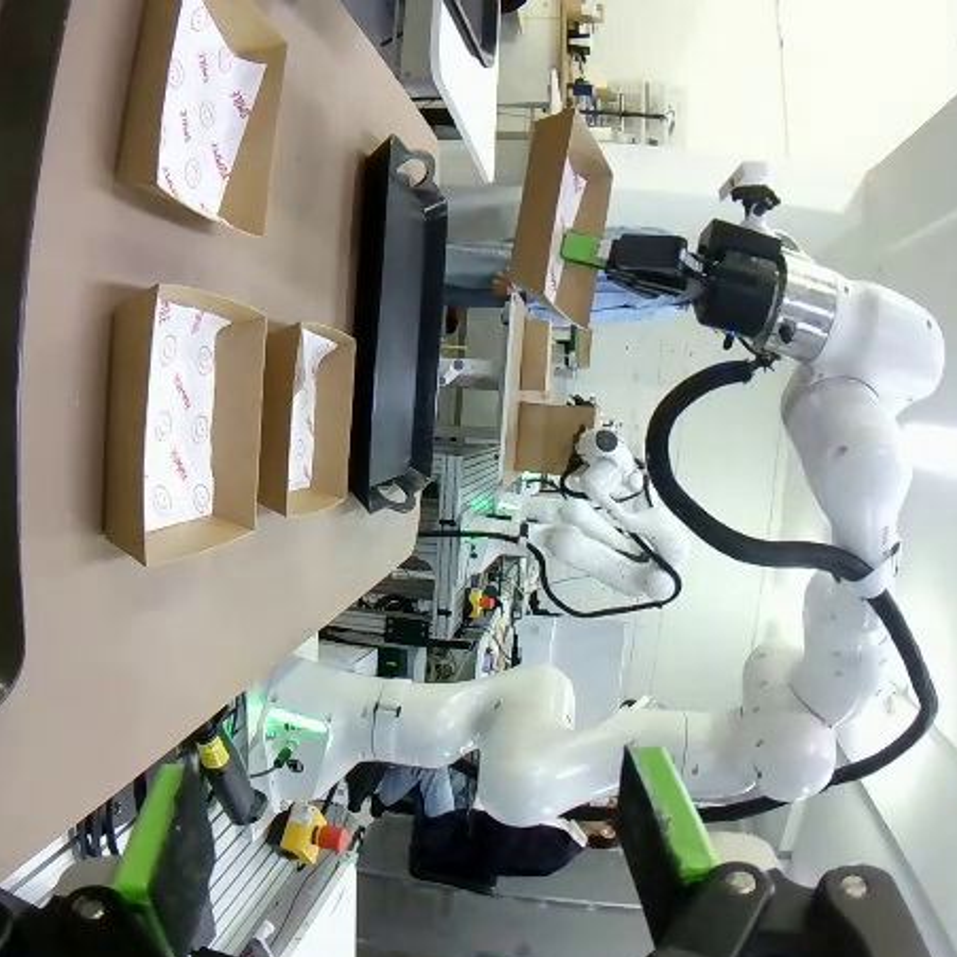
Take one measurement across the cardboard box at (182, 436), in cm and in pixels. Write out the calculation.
Real span ≈ 15.4 cm
Edge pixels: (176, 558), (191, 289)
Span in the image = √((191 − 176)² + (558 − 289)²) = 269 px
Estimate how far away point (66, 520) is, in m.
0.34
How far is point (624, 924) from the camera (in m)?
3.60
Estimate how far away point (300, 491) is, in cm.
64.0
